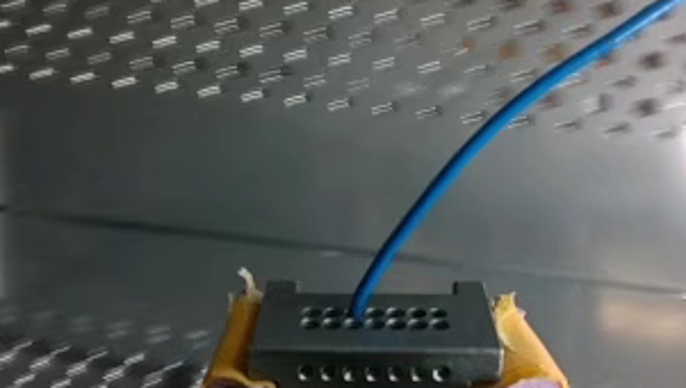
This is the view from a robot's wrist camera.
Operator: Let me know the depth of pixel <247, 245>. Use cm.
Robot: Approximately 33.1 cm.
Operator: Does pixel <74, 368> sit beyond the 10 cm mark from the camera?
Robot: yes
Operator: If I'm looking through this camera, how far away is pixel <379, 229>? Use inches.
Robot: The depth is 12.6 in.
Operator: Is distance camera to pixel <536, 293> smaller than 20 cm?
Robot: no
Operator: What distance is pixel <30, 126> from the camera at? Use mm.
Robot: The depth is 334 mm.
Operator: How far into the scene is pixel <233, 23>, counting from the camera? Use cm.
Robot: 31.1 cm.
